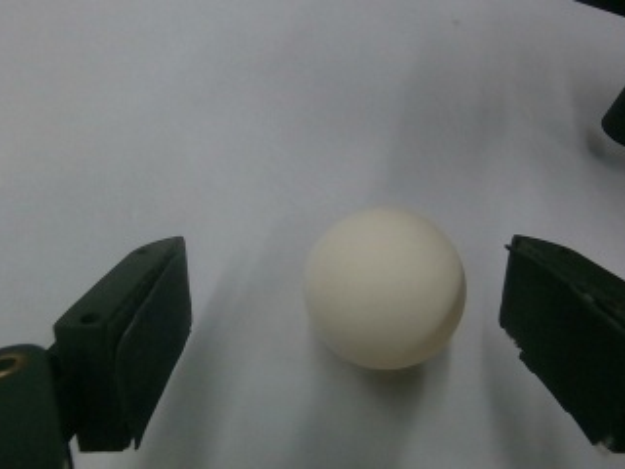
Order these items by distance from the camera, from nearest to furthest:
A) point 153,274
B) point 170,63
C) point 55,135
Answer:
point 153,274 < point 55,135 < point 170,63

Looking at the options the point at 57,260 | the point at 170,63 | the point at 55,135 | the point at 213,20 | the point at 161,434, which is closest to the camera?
the point at 161,434

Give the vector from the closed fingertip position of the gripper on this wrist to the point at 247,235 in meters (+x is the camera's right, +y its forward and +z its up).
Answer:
(-0.028, 0.024, 0.007)

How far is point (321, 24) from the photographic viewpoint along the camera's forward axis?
0.734 feet

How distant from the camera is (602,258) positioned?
0.156 metres

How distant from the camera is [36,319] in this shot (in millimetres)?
112

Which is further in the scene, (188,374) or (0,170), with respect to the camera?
(0,170)

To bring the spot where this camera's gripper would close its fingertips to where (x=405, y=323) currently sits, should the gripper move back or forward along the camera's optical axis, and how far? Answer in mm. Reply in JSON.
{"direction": "back", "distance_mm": 20}

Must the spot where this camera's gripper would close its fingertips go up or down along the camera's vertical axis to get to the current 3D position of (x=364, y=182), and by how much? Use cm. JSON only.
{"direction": "up", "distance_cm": 2.7}

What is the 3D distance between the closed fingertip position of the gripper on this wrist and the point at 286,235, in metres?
0.032

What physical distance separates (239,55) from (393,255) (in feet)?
0.474

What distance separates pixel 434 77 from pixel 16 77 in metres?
0.185

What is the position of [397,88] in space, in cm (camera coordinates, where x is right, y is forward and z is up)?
(4.0, 19.9, 6.8)

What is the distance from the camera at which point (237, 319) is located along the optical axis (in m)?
0.121

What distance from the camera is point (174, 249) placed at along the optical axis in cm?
8.8

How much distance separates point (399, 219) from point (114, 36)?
0.555 feet

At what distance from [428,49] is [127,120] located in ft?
0.512

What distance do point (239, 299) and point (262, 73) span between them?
11.3 centimetres

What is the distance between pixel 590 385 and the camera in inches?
2.79

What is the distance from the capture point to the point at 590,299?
71 millimetres

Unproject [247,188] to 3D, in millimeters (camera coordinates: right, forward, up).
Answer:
(-23, 150, 16)

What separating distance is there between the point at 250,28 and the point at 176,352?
7.05 inches

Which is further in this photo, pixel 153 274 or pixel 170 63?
pixel 170 63

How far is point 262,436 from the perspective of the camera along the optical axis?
10.4 centimetres

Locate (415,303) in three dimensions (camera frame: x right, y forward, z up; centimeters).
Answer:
(2.2, 9.3, -1.5)

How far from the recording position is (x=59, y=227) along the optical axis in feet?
0.423

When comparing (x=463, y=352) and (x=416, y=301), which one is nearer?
(x=416, y=301)
